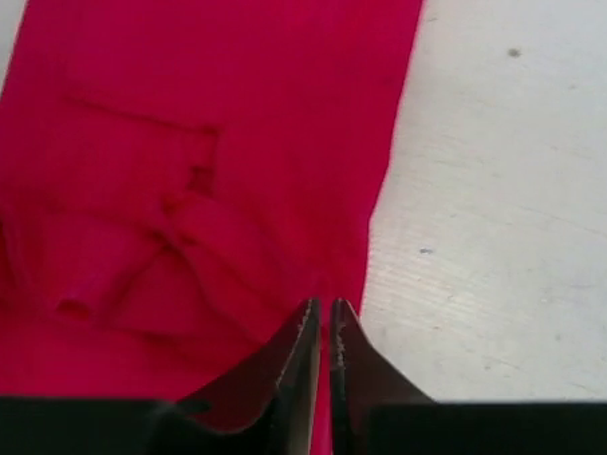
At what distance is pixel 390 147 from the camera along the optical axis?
31.2cm

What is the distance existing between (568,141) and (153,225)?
258 mm

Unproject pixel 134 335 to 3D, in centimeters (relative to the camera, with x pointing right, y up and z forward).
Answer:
(-9.5, -6.2, 30.3)

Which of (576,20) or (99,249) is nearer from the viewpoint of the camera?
(99,249)

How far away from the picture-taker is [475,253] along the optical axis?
0.310 meters

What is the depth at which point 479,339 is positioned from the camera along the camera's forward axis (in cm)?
30.2

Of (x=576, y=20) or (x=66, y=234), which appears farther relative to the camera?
(x=576, y=20)

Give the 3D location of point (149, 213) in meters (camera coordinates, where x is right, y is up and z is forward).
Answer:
(-0.086, 0.007, 0.302)

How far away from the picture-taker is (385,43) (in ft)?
1.052

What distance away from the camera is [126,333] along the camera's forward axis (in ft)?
0.996

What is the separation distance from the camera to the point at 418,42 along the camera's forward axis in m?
0.329

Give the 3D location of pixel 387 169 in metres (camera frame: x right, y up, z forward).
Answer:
(0.051, 0.035, 0.313)

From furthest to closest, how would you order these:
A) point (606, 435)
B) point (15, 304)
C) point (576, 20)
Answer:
1. point (576, 20)
2. point (15, 304)
3. point (606, 435)

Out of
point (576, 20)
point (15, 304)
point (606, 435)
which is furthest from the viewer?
point (576, 20)

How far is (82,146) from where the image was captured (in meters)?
0.308

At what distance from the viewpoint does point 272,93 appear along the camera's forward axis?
0.313 metres

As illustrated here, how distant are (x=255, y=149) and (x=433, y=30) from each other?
137mm

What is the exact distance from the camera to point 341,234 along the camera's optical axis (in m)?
0.303

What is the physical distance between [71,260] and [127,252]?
0.097 feet

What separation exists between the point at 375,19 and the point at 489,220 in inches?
5.54

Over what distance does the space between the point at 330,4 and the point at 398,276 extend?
16.9cm

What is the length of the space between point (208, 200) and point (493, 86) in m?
0.190

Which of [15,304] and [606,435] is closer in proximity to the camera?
[606,435]
